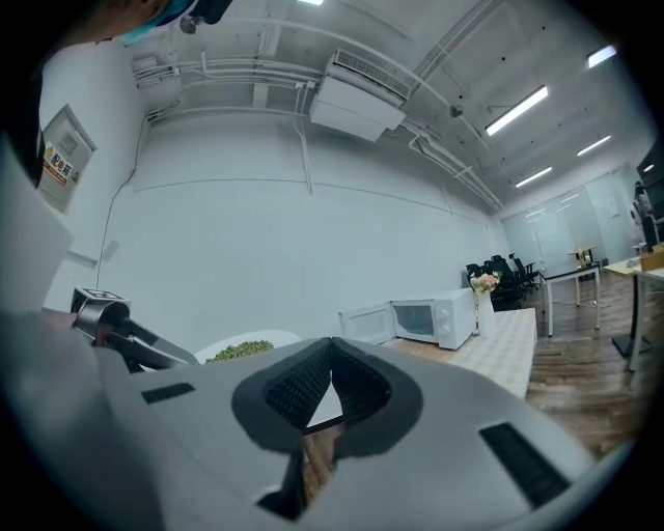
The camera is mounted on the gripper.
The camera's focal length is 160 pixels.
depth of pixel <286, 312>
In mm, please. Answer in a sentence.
Pixel <286, 312> has a depth from the camera of 1039 mm.
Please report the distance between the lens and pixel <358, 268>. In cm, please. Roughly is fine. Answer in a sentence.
Along the camera's viewing axis, pixel <358, 268> is 134 cm out.
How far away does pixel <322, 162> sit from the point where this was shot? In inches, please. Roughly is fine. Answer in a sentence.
The camera is separated from pixel <322, 162> by 58 in.
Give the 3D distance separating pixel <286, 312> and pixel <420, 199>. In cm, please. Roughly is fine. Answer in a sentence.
A straight line from pixel <286, 312> to pixel <420, 199> would be 229 cm long.
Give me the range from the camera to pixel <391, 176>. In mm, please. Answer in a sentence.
The range from the camera to pixel <391, 176> is 1880 mm.
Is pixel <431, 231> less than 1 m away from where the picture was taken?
nope
